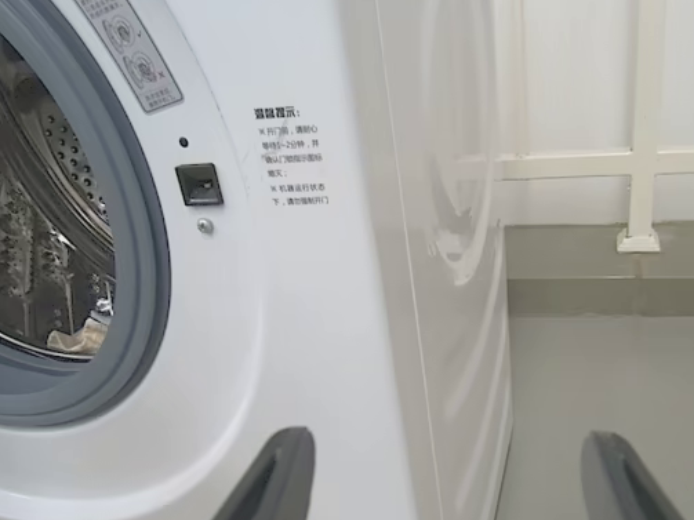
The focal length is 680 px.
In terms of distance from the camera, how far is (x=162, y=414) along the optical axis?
0.46 metres

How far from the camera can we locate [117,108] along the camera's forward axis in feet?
1.23

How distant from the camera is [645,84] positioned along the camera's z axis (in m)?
1.00

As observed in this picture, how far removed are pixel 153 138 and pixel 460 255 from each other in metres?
0.23

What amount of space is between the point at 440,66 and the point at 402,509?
0.28 meters

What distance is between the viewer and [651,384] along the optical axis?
88.7 cm

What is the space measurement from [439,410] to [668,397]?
54.7 cm

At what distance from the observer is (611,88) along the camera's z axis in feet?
3.46

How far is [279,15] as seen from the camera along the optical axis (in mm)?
307

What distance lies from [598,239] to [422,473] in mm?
885

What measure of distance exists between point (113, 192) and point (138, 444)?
19.0 cm

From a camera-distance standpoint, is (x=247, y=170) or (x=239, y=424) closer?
(x=247, y=170)

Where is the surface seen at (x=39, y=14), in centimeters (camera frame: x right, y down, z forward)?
(-15.0, -12.0, 36.5)

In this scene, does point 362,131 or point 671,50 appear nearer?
point 362,131

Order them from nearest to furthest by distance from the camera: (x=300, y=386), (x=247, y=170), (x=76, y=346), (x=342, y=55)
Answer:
1. (x=342, y=55)
2. (x=247, y=170)
3. (x=300, y=386)
4. (x=76, y=346)

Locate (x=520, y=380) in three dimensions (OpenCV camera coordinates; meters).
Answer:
(0.253, 0.175, 0.952)

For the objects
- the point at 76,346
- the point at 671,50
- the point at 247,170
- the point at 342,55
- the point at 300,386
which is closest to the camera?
the point at 342,55

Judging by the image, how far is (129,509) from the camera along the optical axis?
490mm

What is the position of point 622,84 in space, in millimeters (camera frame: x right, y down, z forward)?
(432, -274, 1049)

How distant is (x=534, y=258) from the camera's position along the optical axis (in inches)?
45.30

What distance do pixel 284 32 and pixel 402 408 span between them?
20.2cm

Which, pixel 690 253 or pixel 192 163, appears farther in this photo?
pixel 690 253

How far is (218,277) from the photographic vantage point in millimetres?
398
